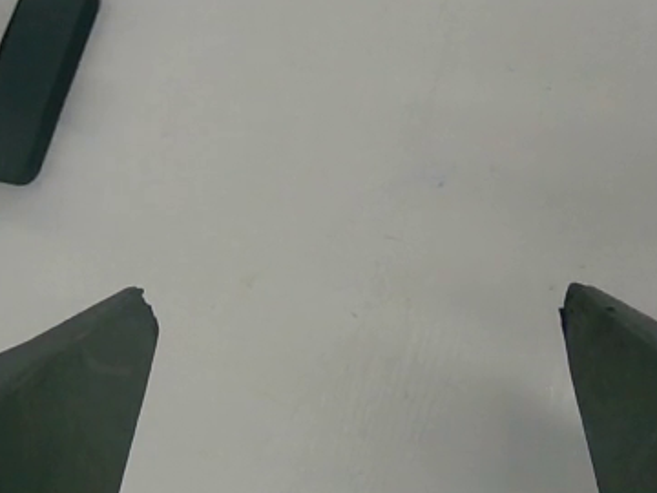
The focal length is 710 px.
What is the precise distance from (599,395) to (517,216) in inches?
8.57

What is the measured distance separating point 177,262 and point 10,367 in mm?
317

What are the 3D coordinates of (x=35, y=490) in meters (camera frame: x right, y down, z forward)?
(-0.040, 0.033, 0.100)

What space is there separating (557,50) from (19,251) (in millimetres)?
356

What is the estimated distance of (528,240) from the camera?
33.1 centimetres

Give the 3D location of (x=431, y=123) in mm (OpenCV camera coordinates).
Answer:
(54, -65, 369)

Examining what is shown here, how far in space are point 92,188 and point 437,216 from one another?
0.761ft

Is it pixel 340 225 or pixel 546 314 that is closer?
pixel 546 314

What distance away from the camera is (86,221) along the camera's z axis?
456 millimetres

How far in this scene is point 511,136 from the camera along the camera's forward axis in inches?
13.69

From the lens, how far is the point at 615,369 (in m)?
0.12

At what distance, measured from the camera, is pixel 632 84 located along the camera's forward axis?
1.076 ft

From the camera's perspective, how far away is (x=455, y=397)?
12.91 inches

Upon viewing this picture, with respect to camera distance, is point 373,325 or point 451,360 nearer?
point 451,360

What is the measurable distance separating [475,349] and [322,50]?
196mm

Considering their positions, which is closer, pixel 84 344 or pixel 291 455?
pixel 84 344

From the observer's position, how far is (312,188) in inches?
15.34

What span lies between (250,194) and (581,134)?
182 mm

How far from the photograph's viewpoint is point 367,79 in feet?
1.29

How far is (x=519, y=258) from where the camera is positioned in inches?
13.03

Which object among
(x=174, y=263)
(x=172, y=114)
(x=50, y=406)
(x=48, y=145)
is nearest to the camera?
(x=50, y=406)

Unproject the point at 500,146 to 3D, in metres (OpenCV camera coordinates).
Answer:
(0.086, -0.049, 0.349)

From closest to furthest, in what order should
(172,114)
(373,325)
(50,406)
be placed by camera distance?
(50,406)
(373,325)
(172,114)
